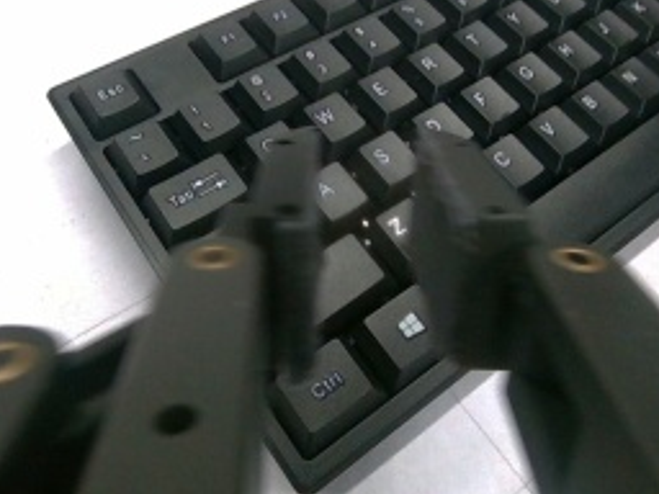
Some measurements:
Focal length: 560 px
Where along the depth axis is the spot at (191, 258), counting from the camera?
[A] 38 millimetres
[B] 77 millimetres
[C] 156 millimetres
B
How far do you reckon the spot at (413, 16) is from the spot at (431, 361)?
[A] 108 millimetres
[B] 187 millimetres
A
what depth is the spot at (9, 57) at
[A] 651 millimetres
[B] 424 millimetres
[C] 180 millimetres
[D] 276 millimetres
C
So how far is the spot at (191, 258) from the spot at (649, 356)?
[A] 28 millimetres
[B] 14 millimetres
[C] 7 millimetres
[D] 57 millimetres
D
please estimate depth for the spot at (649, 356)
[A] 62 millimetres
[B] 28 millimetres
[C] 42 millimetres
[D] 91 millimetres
A
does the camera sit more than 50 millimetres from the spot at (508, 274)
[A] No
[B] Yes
B
